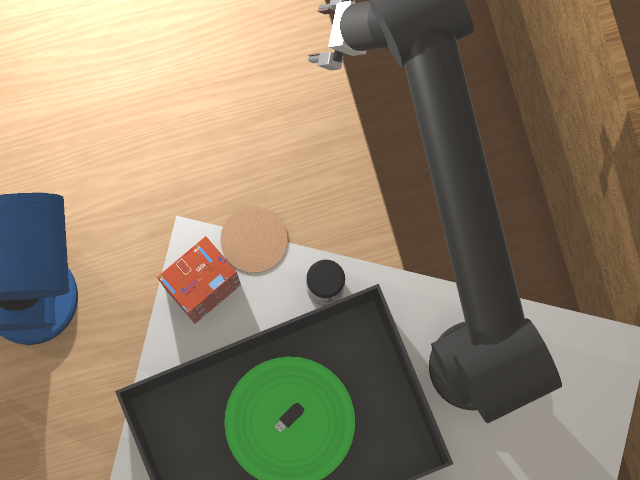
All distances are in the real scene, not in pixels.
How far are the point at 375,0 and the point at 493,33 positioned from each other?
49.85 inches

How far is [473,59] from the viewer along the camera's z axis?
158.67 inches

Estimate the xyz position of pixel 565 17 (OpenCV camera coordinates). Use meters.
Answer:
(0.366, -0.332, 3.269)

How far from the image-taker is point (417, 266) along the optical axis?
3.983m

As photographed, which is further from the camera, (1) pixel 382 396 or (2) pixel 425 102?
(1) pixel 382 396

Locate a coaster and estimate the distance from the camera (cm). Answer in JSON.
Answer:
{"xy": [253, 239], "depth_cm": 311.1}

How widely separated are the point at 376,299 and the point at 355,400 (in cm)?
15.3

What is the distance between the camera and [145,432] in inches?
121.20

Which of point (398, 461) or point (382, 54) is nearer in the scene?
point (398, 461)

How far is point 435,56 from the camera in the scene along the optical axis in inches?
108.95

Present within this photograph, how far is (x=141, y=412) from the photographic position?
3.082m

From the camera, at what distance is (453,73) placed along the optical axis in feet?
9.077

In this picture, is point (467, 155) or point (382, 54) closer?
point (467, 155)

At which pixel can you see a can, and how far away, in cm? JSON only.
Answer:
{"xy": [325, 282], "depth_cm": 297.3}

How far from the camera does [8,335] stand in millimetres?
3065

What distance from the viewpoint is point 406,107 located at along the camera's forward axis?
4.019 metres

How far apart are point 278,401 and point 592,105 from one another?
0.652m

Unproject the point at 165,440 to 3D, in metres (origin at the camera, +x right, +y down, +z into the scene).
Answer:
(-0.217, 0.281, 3.077)

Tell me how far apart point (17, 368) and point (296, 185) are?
472 millimetres
